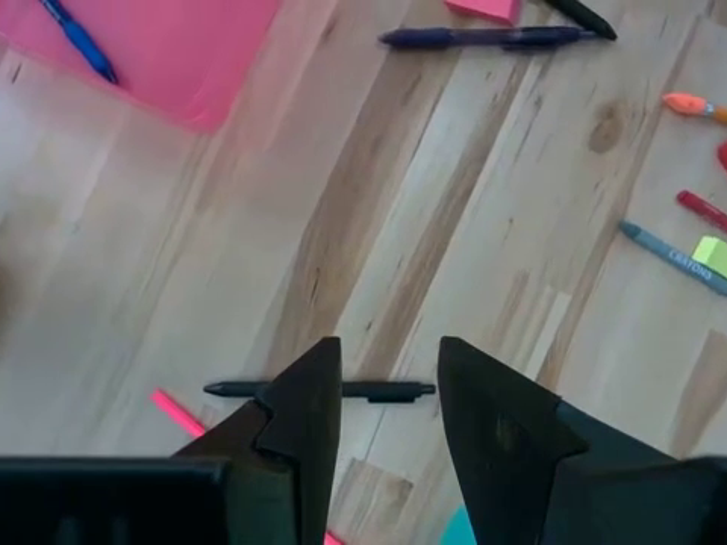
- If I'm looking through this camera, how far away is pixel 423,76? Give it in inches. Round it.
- 13 inches
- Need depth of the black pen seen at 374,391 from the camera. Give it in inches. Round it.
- 12 inches
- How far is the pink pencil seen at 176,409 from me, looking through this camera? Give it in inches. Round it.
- 12 inches
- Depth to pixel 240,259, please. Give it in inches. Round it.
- 12 inches
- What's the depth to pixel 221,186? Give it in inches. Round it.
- 12 inches
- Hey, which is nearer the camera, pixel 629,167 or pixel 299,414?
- Pixel 299,414
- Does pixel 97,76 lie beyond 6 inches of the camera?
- Yes
